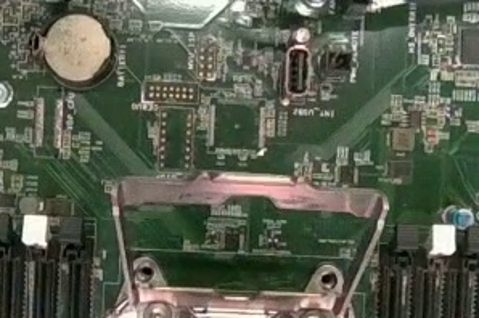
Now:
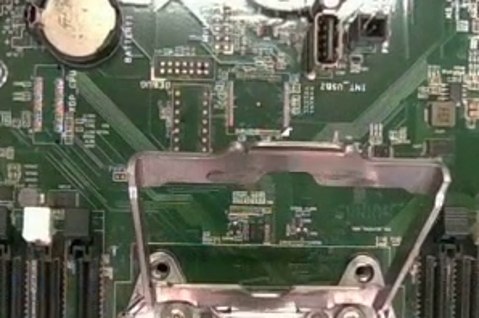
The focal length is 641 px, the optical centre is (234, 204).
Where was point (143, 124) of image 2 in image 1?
[133, 142]
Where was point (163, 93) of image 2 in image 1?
[151, 115]
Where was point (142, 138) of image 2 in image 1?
[131, 155]
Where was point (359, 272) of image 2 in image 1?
[324, 279]
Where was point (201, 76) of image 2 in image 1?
[186, 100]
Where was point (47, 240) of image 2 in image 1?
[44, 244]
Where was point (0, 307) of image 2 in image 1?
[1, 302]
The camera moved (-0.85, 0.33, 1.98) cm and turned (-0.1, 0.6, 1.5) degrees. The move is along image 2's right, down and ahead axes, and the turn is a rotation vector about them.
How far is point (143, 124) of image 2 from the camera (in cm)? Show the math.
Match in image 1: (133, 142)
Lens distortion: small
With the camera's turn undone = (133, 142) rotated by (0.1, -0.6, -1.5) degrees = (124, 144)
Shift in y = 144 - 124 = 20 px
Pixels from centre = 144 - 204 = -60 px
Depth = (focal length * move down - pixels from centre * move ahead) / shift = (641 * 0.33 - (-60) * 1.98) / 20 = (211.53 - (-118.8)) / 20 = 330.33 / 20 = 16.5 cm
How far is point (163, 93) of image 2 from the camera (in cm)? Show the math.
Match in image 1: (151, 115)
Lens distortion: small
With the camera's turn undone = (151, 115) rotated by (0.1, -0.6, -1.5) degrees = (142, 116)
Shift in y = 116 - 93 = 23 px
Pixels from centre = 116 - 204 = -88 px
Depth = (focal length * move down - pixels from centre * move ahead) / shift = (641 * 0.33 - (-88) * 1.98) / 23 = (211.53 - (-174.24)) / 23 = 385.77 / 23 = 16.8 cm
